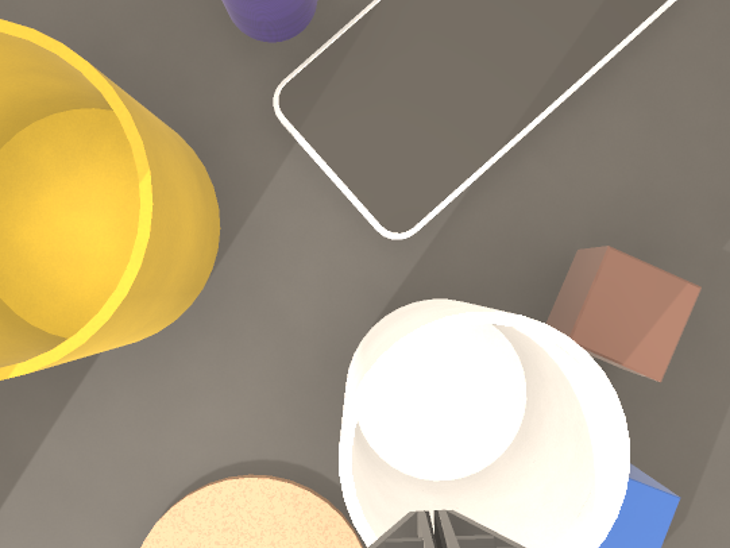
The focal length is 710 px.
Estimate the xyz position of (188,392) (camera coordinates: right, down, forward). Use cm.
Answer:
(-6.4, 4.3, 26.3)

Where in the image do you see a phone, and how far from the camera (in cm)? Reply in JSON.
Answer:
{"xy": [459, 73], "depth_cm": 25.6}

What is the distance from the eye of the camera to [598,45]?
10.10 inches

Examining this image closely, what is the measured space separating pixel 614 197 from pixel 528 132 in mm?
41

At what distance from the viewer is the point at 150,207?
0.581 feet

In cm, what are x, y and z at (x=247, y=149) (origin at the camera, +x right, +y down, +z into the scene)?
(-4.3, -4.6, 26.3)

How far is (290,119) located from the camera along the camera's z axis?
0.255 metres

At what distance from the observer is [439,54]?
25.6 centimetres

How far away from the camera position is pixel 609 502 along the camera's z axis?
16.8 cm

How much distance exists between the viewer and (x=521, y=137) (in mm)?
257

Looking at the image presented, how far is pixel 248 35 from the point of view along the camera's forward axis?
26.3 centimetres

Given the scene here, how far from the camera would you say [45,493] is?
0.860 ft

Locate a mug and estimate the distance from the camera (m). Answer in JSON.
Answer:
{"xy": [483, 429], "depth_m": 0.260}

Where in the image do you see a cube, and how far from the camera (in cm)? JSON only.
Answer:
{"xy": [624, 309], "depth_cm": 23.0}
